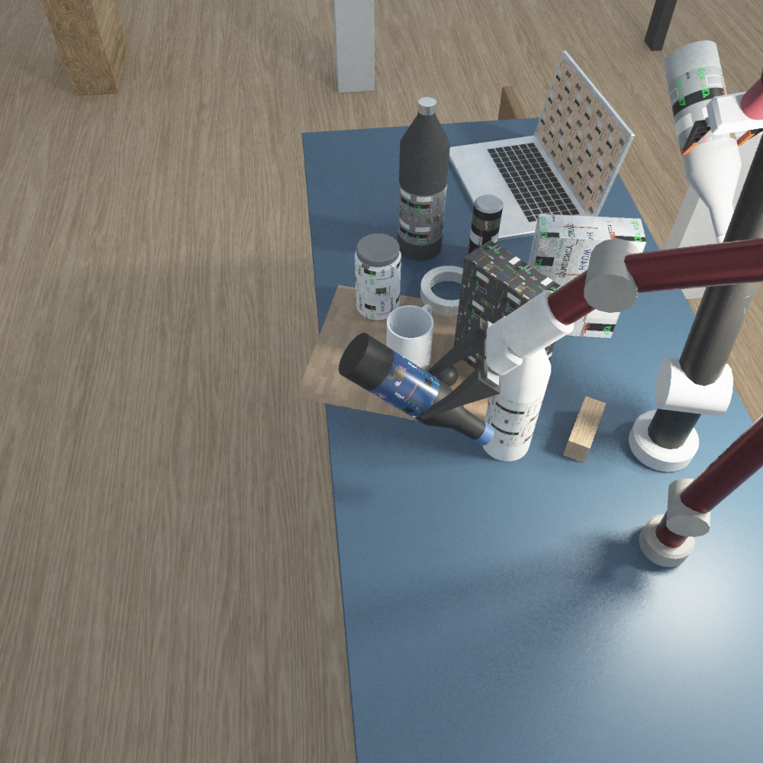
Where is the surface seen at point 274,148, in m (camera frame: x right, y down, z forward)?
(-0.461, -1.002, 3.100)

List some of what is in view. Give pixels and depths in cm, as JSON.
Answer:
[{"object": "bottle", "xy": [407, 387], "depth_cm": 88.9}, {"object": "laptop", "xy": [551, 157], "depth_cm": 160.0}]

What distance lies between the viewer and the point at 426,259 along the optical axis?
1.41m

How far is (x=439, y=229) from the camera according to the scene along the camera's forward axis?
4.495ft

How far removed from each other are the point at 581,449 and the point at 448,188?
2.334 ft

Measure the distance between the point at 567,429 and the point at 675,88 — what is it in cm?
54.0

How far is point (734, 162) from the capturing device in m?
1.04

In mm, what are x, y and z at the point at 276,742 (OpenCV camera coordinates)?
(-238, 820, 1637)

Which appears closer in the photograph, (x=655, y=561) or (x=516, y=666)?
(x=516, y=666)

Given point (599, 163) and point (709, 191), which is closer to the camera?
point (709, 191)

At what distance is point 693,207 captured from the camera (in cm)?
221.6

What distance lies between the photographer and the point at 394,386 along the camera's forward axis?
88.3 cm

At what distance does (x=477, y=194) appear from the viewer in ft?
5.01

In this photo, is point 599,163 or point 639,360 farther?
point 599,163

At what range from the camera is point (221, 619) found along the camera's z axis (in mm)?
1815

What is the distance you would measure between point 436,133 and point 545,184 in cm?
41.7

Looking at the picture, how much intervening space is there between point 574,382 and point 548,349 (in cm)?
12.5

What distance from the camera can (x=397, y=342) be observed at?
3.858ft
